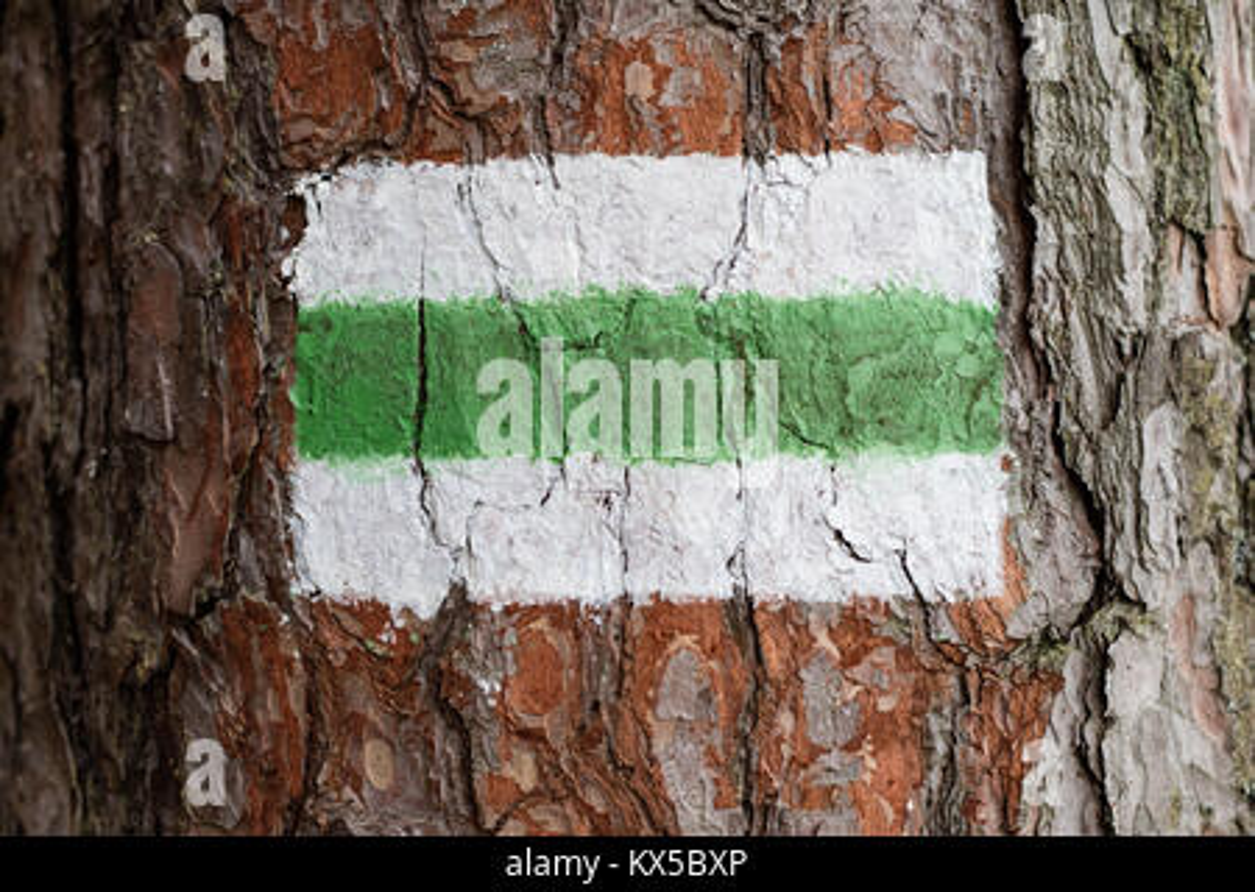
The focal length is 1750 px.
Please, the length of the green paint stripe at 810,338? Round it. Write numbers in words.
fifteen centimetres
Depth of the upper white stripe at 648,227 from the viewer? Round it. Write numbers in words.
thirty-seven centimetres
How long is the painted trail marker please? Round it. Write numbers in words.
fifteen centimetres
